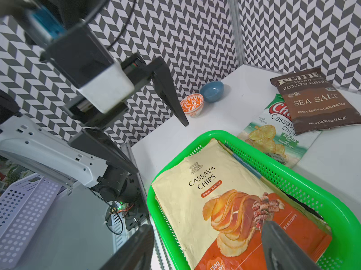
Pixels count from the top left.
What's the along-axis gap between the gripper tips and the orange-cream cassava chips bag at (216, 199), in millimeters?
roughly 162 mm

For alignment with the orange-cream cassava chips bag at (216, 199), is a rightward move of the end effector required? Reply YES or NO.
YES

